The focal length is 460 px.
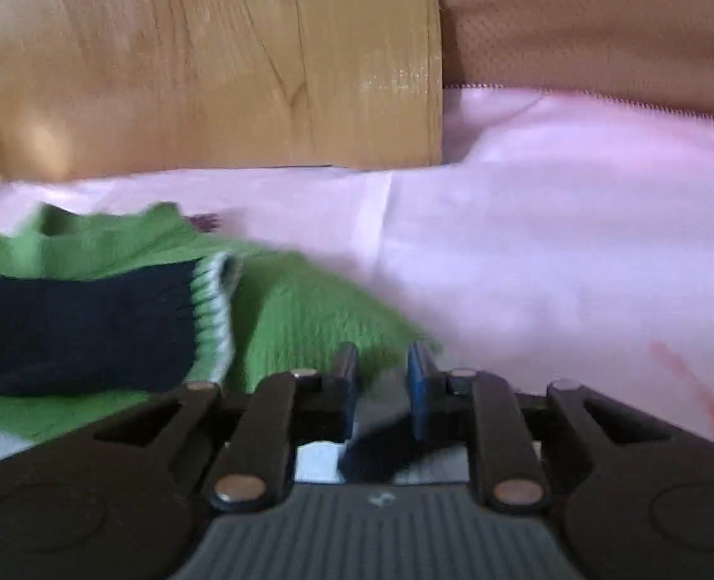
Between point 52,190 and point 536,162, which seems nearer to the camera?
point 536,162

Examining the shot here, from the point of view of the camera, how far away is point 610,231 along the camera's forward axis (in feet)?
0.787

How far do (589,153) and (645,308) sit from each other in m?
0.148

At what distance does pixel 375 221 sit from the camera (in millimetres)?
269

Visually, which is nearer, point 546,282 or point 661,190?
point 546,282

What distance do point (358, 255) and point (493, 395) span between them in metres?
0.167

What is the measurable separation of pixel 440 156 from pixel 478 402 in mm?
262

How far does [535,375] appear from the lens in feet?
0.592

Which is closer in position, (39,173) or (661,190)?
(661,190)

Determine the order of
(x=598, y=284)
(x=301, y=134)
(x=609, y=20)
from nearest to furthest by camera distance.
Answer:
(x=598, y=284)
(x=609, y=20)
(x=301, y=134)

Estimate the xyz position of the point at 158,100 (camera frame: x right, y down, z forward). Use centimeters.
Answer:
(-17.0, -15.6, 35.2)

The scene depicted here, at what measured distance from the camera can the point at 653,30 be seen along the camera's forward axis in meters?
0.261

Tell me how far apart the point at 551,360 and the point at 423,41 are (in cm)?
23.3

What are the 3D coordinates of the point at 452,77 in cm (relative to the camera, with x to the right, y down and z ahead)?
(6.9, -15.3, 31.4)

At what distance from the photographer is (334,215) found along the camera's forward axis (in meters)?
0.280

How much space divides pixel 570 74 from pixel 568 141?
0.053 m

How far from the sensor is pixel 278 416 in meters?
0.080

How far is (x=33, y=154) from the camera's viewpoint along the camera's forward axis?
1.319 feet

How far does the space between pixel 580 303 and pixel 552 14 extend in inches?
8.34

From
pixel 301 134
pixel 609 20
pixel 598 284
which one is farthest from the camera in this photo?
pixel 301 134

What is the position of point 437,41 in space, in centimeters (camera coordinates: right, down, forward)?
(5.5, -17.1, 29.2)

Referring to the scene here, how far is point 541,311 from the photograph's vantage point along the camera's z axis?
20.4 centimetres

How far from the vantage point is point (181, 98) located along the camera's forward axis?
0.349 meters
